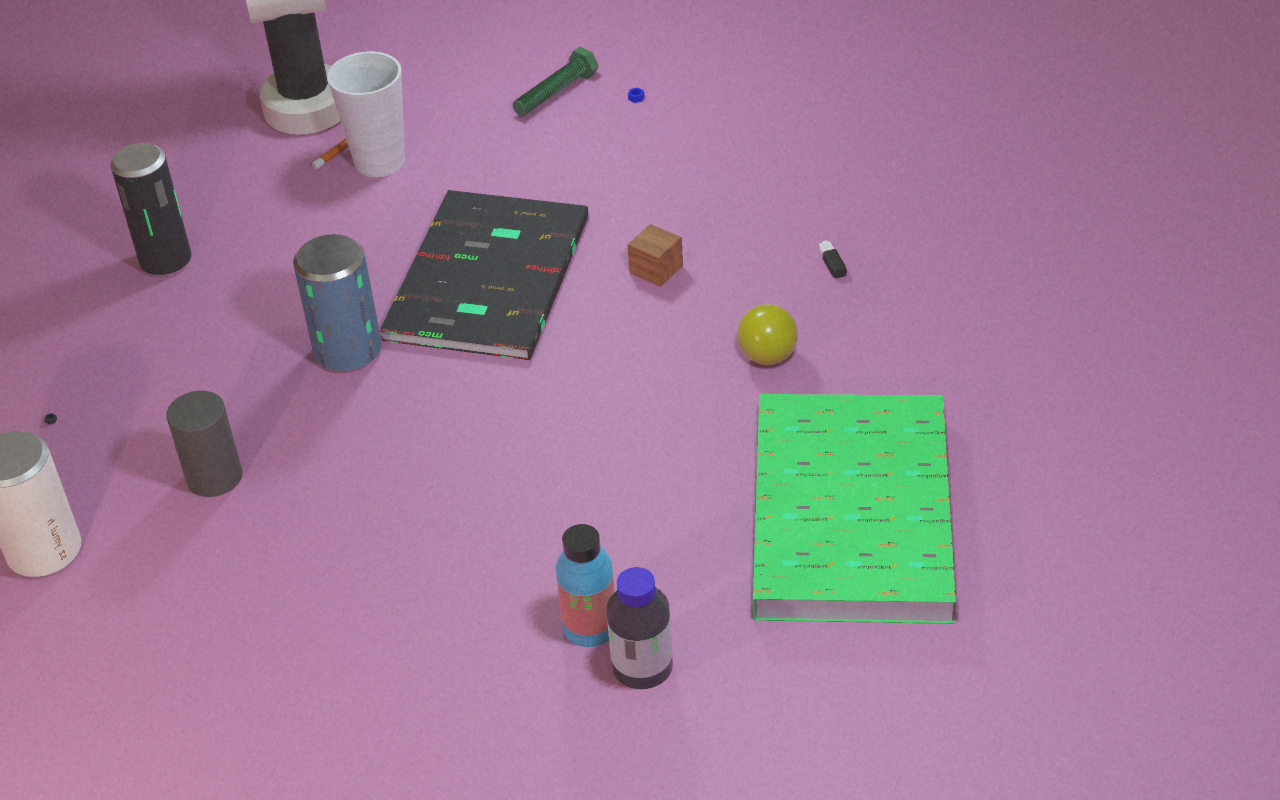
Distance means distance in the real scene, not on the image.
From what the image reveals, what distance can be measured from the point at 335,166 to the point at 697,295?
1.463ft

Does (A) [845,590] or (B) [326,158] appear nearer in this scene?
(A) [845,590]

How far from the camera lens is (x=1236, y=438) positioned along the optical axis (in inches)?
70.73

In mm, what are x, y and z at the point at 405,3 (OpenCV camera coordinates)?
(-276, -466, 2368)

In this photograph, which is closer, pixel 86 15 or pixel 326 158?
pixel 326 158

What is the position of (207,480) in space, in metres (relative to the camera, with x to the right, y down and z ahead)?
(-0.385, 0.072, 1.793)

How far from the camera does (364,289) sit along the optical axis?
186.6cm

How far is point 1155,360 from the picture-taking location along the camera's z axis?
1.873 metres

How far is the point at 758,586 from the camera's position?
1665 mm

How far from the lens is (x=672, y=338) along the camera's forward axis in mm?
1929

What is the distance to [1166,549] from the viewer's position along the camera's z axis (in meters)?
1.708

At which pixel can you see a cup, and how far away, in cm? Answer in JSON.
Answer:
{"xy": [370, 110], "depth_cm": 206.1}

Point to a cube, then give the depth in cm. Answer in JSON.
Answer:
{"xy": [655, 255], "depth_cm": 195.8}

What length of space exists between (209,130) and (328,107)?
14.0 cm

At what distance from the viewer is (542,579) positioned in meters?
1.720

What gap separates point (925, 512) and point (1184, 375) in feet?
1.045

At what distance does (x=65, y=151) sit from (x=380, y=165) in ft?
1.184

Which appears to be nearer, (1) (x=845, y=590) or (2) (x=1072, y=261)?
(1) (x=845, y=590)

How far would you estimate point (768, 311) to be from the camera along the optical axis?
1864 millimetres
